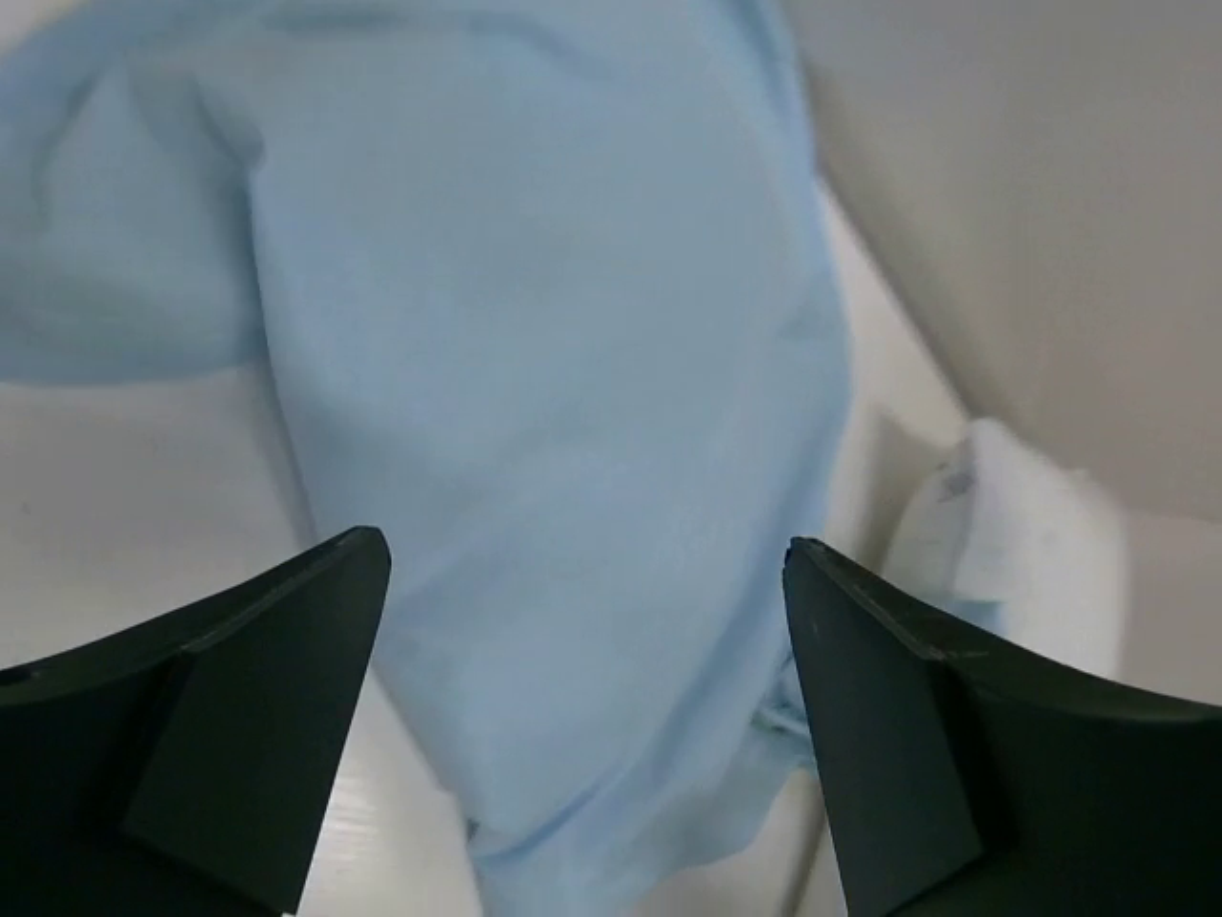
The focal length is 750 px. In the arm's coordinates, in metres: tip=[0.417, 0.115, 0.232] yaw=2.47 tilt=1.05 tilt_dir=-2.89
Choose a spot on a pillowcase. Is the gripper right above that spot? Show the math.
Pillowcase: pixel (556, 440)
Going straight down, the gripper lands at: (216, 462)
Offset right in the picture ≈ 0.157 m
Offset up in the picture ≈ 0.001 m
Picture right, in the arm's axes = (cos(yaw), sin(yaw)) = (cos(2.47), sin(2.47)) = (-0.783, 0.622)
Picture up, in the arm's axes = (-sin(yaw), cos(yaw)) = (-0.622, -0.783)
Move = offset right × picture right + offset up × picture up = 0.157 × (-0.783, 0.622) + 0.001 × (-0.622, -0.783) = (-0.124, 0.097) m
Goal = tip + move = (0.417, 0.115) + (-0.124, 0.097) = (0.293, 0.212) m
Length of the move = √((-0.124)² + 0.097²) = 0.157 m
Lined up (within 0.02 m)? 0.157 ≥ 0.02, so no
